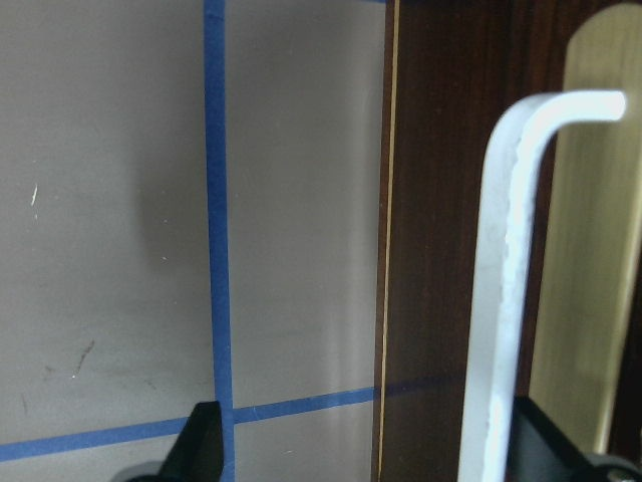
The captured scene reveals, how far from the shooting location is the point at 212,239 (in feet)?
0.85

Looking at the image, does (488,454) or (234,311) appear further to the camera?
(234,311)

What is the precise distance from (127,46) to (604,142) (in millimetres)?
206

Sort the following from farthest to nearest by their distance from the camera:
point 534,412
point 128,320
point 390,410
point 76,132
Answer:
point 390,410 → point 128,320 → point 76,132 → point 534,412

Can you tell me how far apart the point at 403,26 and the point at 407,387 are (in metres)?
0.19

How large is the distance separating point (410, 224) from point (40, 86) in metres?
0.19

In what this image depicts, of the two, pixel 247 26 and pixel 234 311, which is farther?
pixel 234 311

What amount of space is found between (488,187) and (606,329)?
49mm

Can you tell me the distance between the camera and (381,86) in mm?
267

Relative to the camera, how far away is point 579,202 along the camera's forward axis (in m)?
0.13

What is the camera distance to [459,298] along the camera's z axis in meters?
0.21

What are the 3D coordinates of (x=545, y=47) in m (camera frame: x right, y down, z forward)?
(0.070, -0.062, 0.152)

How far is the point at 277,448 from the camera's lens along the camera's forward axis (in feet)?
1.02

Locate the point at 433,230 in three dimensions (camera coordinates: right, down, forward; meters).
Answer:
(0.051, -0.005, 0.227)

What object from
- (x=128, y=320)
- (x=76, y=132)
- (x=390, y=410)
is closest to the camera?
(x=76, y=132)

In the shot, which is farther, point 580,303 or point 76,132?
point 76,132

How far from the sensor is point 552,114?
119 millimetres

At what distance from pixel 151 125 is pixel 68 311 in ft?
0.35

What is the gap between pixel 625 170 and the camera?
0.12 m

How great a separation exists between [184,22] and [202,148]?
0.197 feet

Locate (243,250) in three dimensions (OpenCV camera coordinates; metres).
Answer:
(-0.049, 0.006, 0.267)

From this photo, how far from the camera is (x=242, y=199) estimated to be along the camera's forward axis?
0.26 metres

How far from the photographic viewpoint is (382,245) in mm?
285
